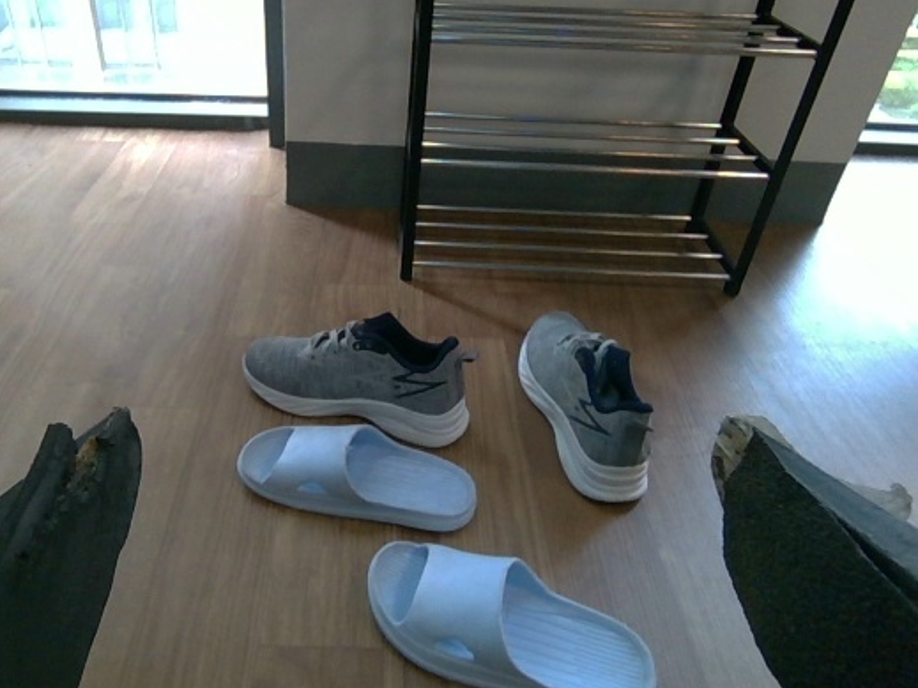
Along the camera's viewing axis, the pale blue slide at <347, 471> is 69.1 cm out.
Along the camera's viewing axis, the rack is 117.3 cm out.
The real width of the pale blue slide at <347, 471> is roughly 9.0 cm.
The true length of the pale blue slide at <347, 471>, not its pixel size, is 24.1 cm.
